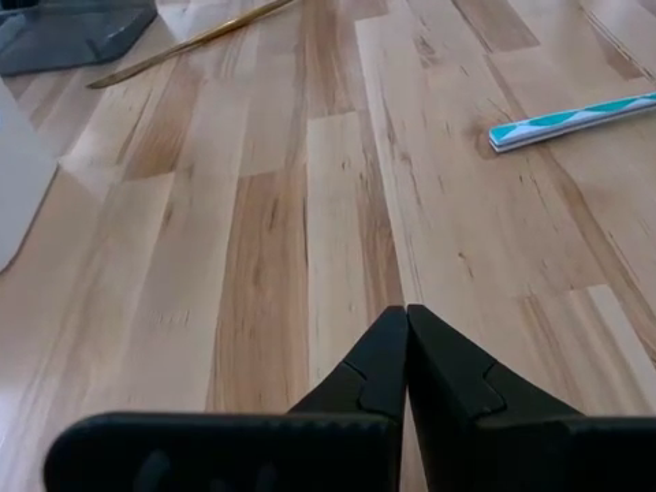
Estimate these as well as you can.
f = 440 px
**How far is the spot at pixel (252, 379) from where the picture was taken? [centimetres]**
It's roughly 18.4 cm from the lens.

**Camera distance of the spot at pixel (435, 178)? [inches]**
9.3 in or so.

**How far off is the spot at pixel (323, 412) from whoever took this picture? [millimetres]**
Looks like 58 mm.

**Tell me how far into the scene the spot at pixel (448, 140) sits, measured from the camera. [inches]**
Maybe 10.0 in.

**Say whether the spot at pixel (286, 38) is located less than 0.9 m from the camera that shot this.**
yes

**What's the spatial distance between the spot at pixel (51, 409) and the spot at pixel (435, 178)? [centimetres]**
My estimate is 20.8 cm.

